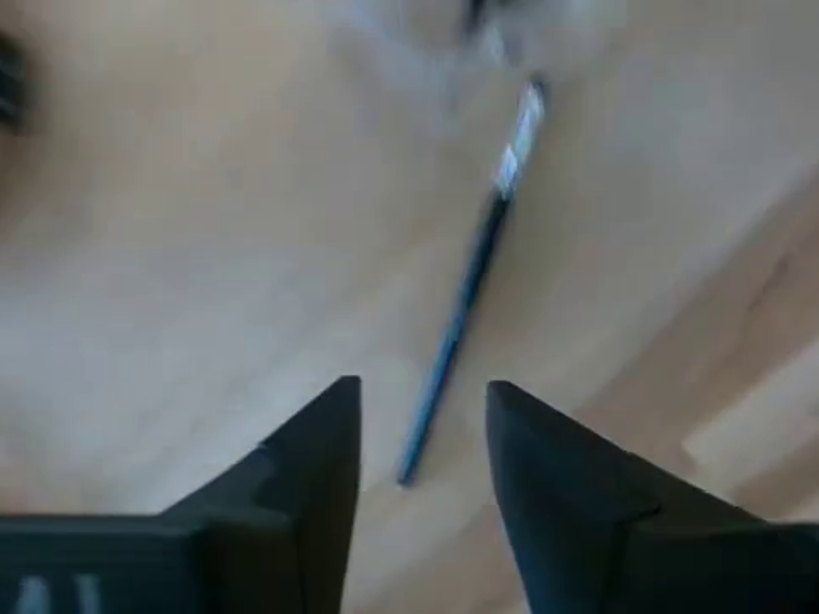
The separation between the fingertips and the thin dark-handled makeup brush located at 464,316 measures 3.0 inches.
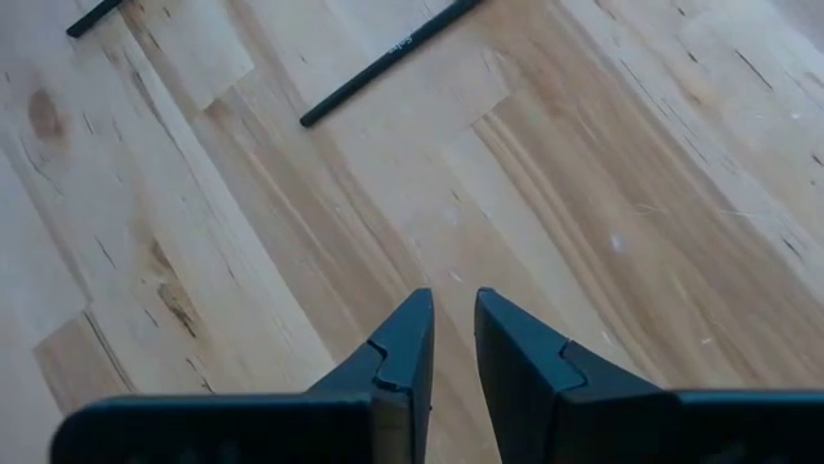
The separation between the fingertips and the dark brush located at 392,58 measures 4.8 inches.
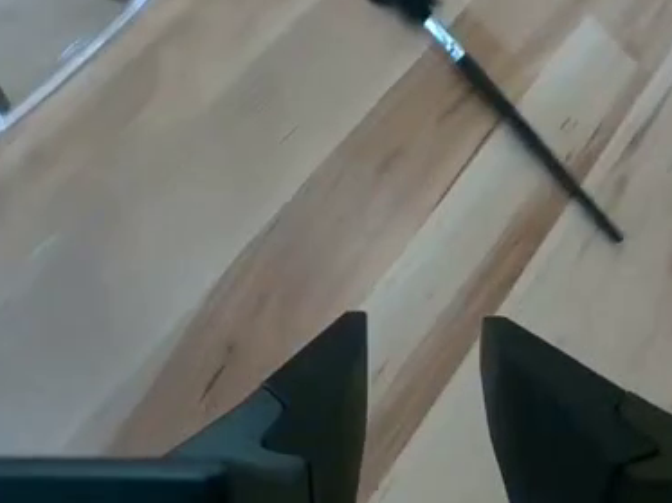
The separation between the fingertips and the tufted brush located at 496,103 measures 6.3 inches.
